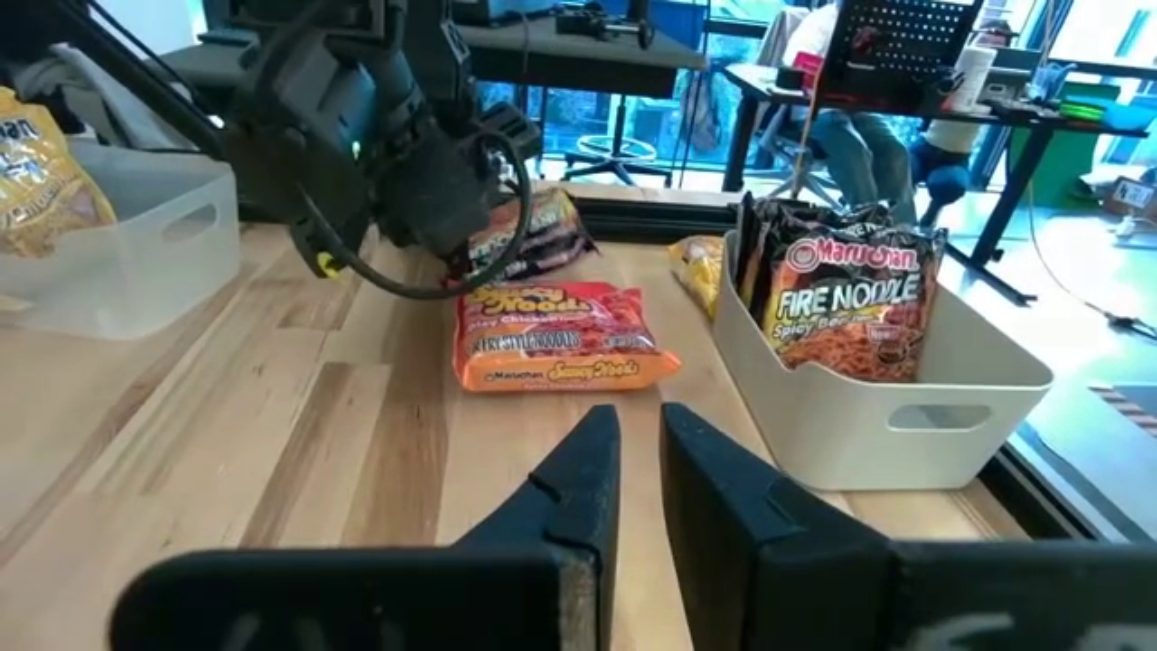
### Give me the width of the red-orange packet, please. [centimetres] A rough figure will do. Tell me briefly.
About 13 cm, judging by the image.

